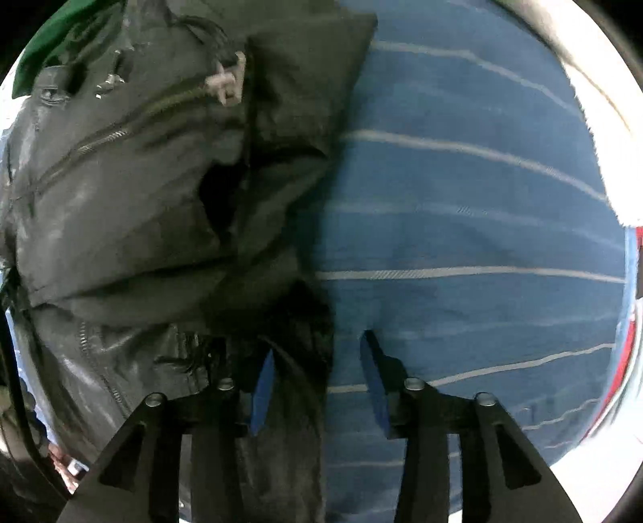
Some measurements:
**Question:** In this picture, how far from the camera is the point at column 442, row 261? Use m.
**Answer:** 0.109

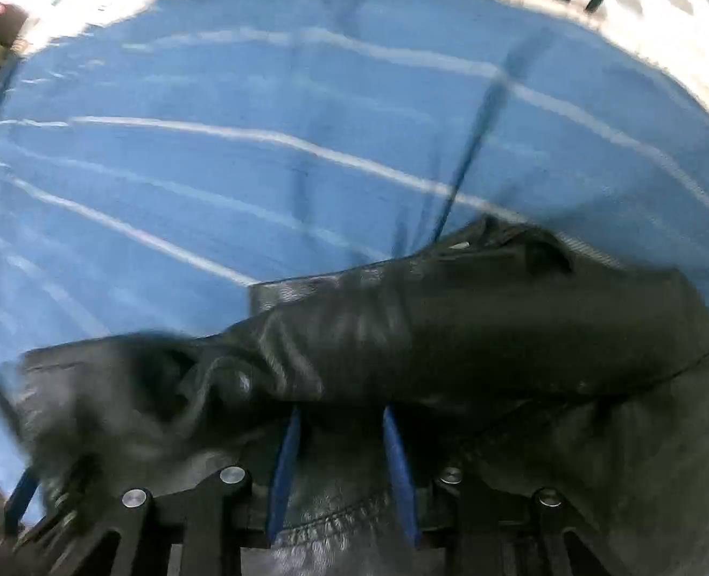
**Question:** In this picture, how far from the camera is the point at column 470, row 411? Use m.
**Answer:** 0.094

